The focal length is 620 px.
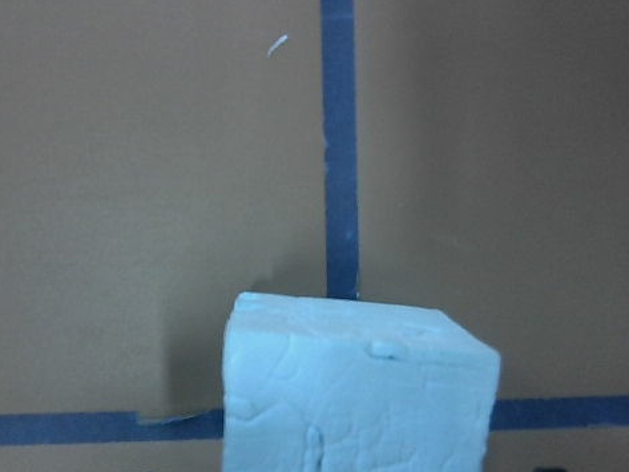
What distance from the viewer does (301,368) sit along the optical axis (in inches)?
5.12

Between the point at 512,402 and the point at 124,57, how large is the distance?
15.2 cm

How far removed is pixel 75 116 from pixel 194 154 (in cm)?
3.6

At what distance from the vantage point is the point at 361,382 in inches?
5.15

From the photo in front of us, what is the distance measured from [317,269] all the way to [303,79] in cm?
5.5

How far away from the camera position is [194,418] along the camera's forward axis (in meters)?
0.18

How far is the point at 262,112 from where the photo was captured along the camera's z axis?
0.584 feet

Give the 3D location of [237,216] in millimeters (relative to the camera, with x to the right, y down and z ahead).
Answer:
(-23, -6, 179)

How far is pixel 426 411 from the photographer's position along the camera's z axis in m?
0.13

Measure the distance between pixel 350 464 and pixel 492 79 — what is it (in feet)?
0.38

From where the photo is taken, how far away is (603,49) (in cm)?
18.1

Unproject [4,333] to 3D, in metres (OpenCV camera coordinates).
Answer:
(-0.092, 0.029, 0.178)

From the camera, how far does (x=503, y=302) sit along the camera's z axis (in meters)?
0.18

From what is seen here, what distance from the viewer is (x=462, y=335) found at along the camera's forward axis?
0.15m

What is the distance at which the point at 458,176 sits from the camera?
7.13 inches

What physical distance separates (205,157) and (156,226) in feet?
0.08

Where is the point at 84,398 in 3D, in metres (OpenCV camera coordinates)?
(-0.069, 0.049, 0.180)

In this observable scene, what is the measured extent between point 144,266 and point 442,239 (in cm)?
8.8
